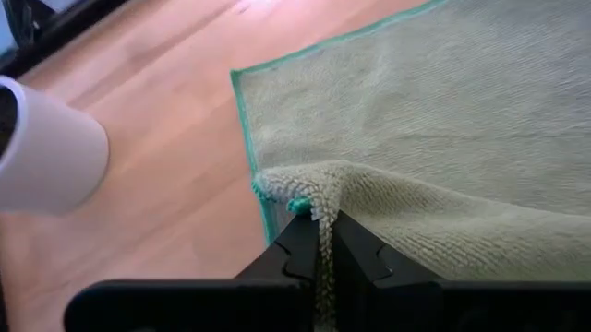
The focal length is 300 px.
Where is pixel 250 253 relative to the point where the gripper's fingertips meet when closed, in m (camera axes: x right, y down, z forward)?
(-0.044, 0.042, 0.107)

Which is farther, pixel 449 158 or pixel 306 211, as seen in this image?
pixel 449 158

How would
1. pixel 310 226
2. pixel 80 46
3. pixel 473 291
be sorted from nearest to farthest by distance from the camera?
pixel 473 291
pixel 310 226
pixel 80 46

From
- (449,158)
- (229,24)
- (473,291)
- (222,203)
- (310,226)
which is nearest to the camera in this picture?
(473,291)

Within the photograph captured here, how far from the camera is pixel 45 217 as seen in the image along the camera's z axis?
0.870 feet

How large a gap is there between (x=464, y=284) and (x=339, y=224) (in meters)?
0.053

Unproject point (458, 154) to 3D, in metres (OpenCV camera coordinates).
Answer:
(0.108, -0.009, 0.200)

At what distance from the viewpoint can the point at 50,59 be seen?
325 mm

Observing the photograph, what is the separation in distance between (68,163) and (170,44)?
0.472 ft

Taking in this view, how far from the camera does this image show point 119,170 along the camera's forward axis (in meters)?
0.261

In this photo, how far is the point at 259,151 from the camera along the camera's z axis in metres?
0.235

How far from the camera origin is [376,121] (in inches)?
8.62

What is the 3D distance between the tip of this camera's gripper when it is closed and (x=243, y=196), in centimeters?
13.1

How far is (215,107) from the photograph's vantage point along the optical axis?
260mm

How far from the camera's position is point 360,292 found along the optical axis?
2.55 inches

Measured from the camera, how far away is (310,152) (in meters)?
0.226

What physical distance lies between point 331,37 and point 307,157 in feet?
0.355

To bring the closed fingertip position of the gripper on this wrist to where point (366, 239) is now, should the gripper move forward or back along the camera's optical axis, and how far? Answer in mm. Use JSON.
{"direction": "back", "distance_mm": 33}

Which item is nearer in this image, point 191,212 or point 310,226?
point 310,226

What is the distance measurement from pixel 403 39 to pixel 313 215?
20.2 cm

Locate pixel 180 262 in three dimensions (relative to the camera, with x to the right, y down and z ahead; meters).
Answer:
(-0.089, 0.071, 0.226)

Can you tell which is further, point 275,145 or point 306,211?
point 275,145

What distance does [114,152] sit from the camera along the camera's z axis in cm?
26.8

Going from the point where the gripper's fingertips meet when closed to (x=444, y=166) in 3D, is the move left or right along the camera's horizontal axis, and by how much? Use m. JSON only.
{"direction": "right", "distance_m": 0.088}

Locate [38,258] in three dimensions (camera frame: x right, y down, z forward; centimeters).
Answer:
(-22.3, 7.8, 25.4)

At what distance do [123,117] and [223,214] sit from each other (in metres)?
0.144

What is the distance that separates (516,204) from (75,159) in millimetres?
317
